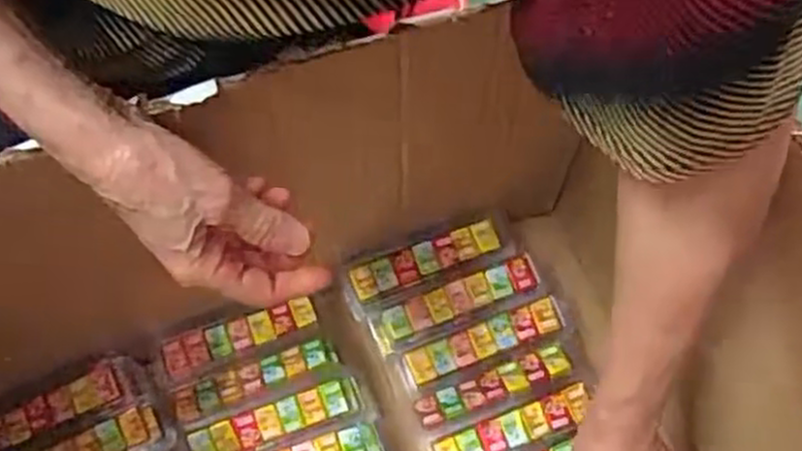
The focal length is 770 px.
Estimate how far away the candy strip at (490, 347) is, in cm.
59.4
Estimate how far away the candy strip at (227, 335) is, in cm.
58.8
